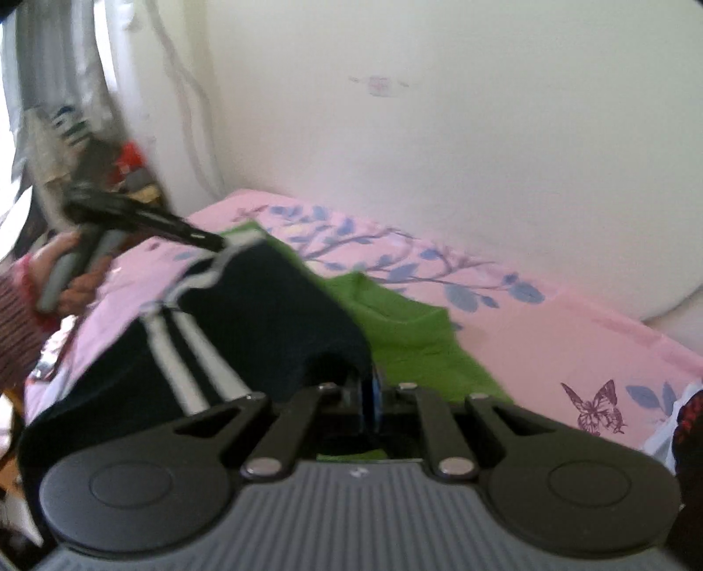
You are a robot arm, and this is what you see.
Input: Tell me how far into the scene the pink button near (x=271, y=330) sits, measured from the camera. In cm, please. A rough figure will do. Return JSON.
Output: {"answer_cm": null}
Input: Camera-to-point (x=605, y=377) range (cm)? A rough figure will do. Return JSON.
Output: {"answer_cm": 22}
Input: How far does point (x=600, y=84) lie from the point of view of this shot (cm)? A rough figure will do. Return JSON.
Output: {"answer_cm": 17}
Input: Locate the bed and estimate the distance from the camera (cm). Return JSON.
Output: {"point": [549, 334], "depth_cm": 28}
